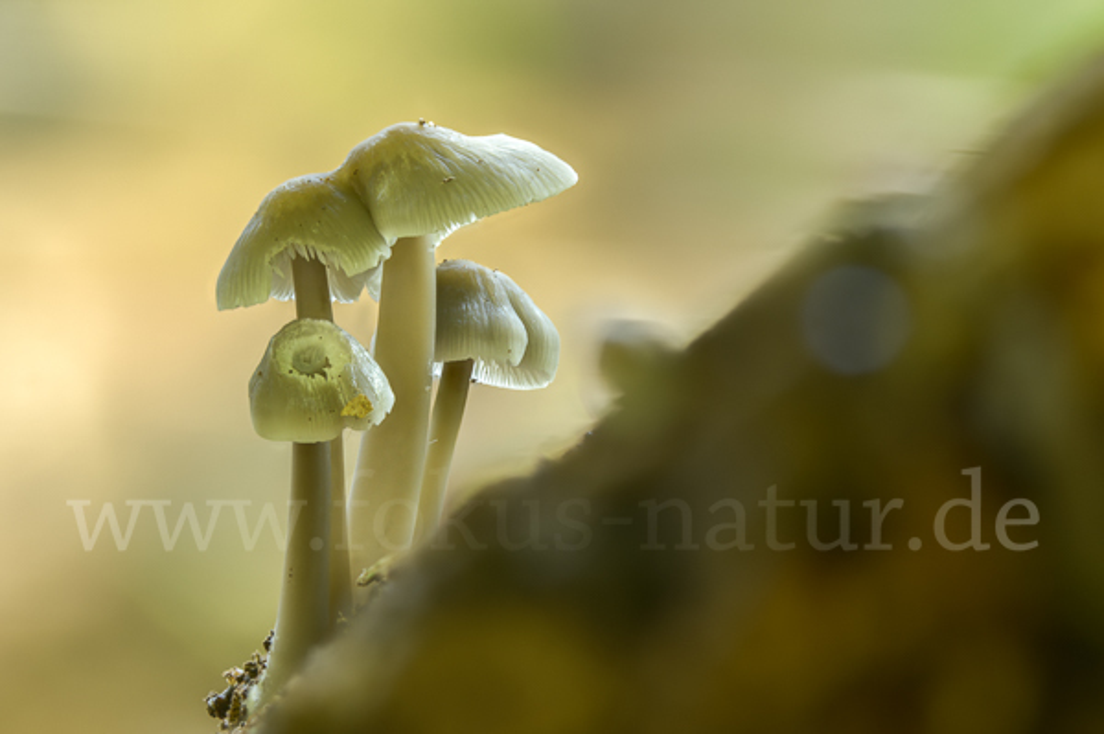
the white mushroom cap at (448,177) z-depth (cm): 12.4
far object the spot at (941,504) vs the tall mushroom at (416,221): tall mushroom at (416,221)
the spot at (965,593) range from camera (cm): 6.6
the spot at (602,619) depth from viewpoint (cm): 6.6
estimated 3D distance, the tall mushroom at (416,221) to the white mushroom cap at (448,177) (cm): 0.7
